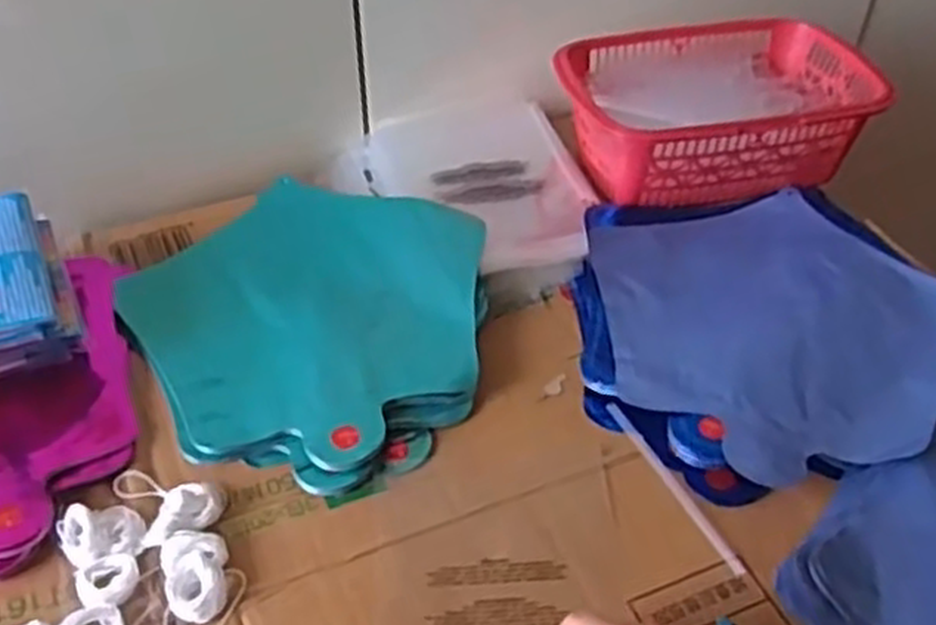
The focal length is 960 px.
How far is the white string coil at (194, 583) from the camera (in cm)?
46.1
